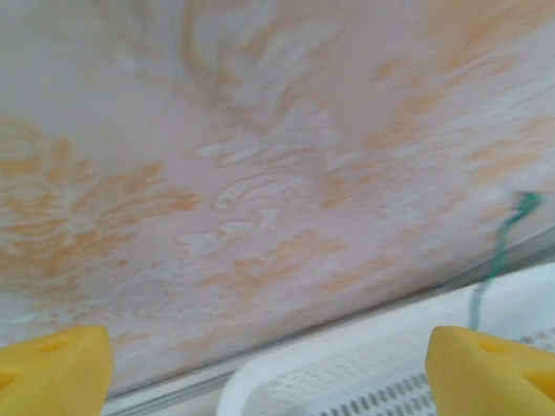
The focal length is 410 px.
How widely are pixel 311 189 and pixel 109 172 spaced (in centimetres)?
5.0

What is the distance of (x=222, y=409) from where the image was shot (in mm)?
225

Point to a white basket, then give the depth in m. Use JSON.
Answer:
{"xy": [374, 388], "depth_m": 0.359}

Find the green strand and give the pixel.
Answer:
[524,203]

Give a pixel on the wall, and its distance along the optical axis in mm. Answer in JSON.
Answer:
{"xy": [249, 99], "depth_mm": 61}

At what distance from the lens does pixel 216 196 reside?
3.42 inches

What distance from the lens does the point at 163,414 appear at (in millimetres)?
311

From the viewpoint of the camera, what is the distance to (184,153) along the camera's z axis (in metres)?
0.068

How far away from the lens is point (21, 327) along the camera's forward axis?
0.115m

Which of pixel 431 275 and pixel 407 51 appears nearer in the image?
pixel 407 51

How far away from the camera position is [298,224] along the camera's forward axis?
0.121m

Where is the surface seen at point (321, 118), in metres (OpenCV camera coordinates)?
(0.008, -0.016, 0.074)

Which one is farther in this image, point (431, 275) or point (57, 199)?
point (431, 275)

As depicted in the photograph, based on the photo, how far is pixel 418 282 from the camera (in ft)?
1.200

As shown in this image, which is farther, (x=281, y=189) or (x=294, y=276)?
(x=294, y=276)

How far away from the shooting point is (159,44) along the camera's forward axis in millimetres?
47

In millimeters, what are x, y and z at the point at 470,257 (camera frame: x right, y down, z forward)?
(160, 41, 347)

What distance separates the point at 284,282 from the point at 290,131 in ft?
0.389

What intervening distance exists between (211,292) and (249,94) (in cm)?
10.6

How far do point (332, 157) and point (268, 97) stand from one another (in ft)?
0.100
